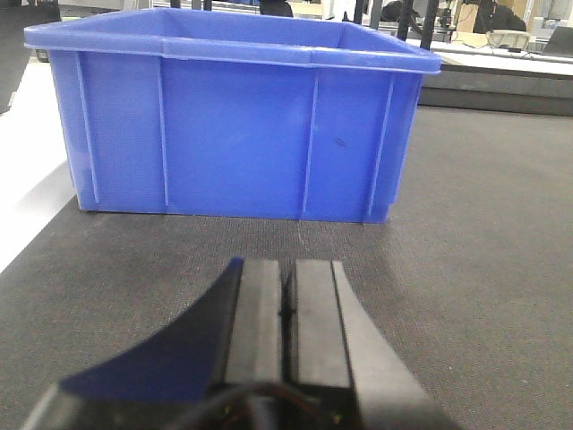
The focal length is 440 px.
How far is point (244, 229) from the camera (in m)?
0.432
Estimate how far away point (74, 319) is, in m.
0.305
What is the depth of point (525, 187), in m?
0.601
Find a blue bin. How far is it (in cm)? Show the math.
Location: (233, 126)
Endpoints: (59, 106), (413, 122)
Apparent size = √((413 - 59)² + (122 - 106)²) = 354 px
Real size ≈ 32.1 cm
Distance = focal length × real size / apparent size = 440 × 32.1 / 354 = 39.9 cm
